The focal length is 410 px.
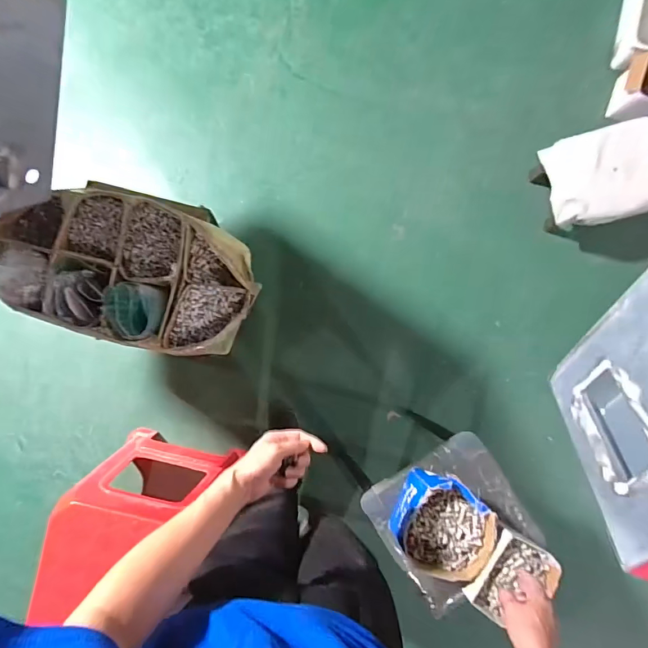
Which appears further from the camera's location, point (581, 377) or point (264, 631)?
point (581, 377)

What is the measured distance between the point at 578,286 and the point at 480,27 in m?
0.853

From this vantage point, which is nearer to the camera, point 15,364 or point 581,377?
point 581,377

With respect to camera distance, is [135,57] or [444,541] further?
[135,57]

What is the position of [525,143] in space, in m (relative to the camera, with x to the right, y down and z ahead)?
(0.548, -0.497, 1.240)

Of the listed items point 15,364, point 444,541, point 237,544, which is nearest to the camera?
point 237,544

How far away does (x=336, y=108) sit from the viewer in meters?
1.291

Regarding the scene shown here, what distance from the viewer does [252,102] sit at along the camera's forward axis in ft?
4.296

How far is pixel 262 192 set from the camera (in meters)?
1.265

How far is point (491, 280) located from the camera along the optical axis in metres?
1.281

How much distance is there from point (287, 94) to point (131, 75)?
1.624 ft

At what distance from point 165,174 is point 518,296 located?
3.665 ft

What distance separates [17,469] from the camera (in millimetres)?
1166

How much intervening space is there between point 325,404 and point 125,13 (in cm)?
138.4

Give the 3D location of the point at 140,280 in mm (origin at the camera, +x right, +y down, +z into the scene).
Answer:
(-366, -85, 786)

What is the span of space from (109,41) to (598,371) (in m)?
1.571

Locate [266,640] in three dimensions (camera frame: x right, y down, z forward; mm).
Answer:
(-52, 281, 343)

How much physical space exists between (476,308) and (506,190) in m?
0.336

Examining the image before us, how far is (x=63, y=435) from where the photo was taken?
1.167 metres

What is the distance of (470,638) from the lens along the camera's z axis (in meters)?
1.081

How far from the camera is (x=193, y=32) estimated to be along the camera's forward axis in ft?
4.381

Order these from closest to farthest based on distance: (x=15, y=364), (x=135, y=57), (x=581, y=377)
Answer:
(x=581, y=377) → (x=15, y=364) → (x=135, y=57)

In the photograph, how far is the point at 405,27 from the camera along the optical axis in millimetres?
1377
